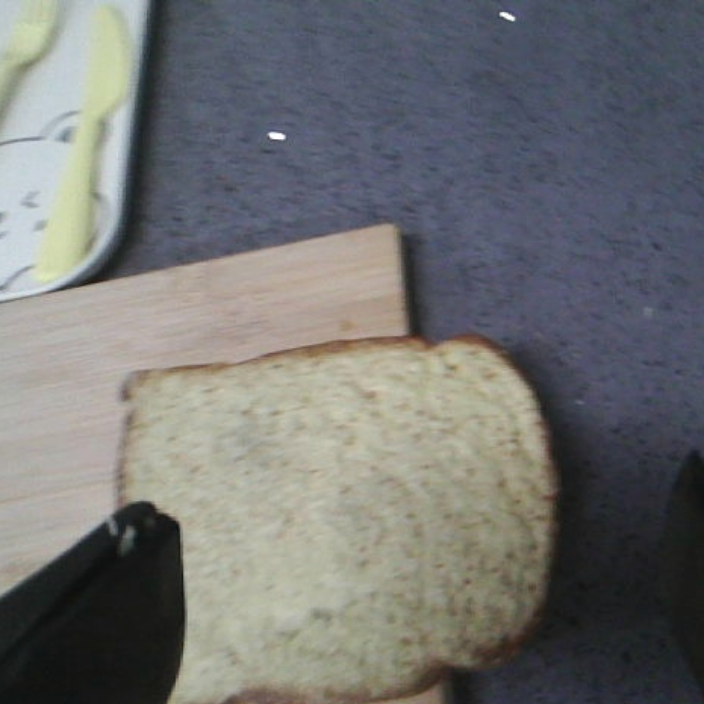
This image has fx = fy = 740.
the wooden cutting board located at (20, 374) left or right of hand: Left
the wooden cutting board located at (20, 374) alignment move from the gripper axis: 0.155 m to the left; 0.044 m down
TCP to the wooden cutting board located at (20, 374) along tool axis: 0.176 m
